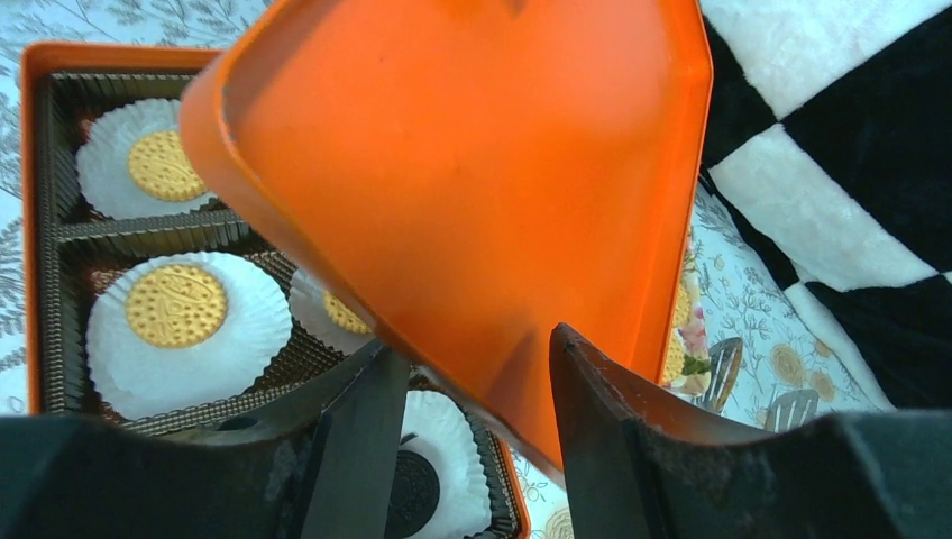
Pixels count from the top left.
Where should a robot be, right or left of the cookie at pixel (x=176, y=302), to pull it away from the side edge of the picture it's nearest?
Right.
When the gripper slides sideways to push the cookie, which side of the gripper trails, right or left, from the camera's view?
Right.
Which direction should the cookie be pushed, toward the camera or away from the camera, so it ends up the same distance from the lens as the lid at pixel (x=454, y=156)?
Toward the camera.
